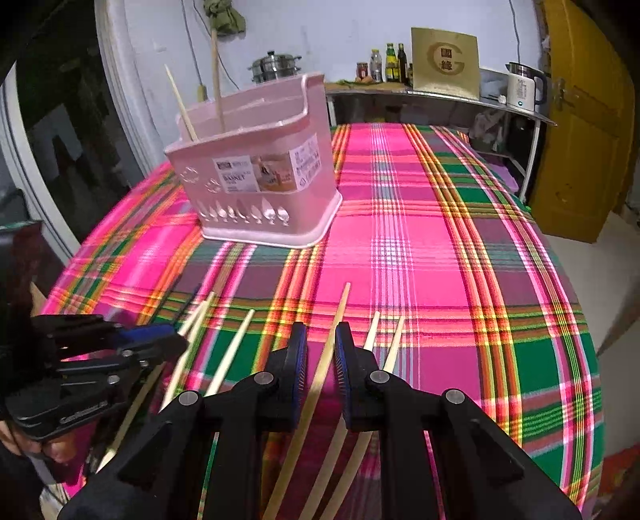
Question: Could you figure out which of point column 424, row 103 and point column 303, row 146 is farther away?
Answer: Point column 424, row 103 lies farther out.

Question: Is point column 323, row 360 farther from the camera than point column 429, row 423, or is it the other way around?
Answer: Point column 323, row 360, by depth.

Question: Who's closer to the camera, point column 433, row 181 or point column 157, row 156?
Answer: Point column 433, row 181 sits closer.

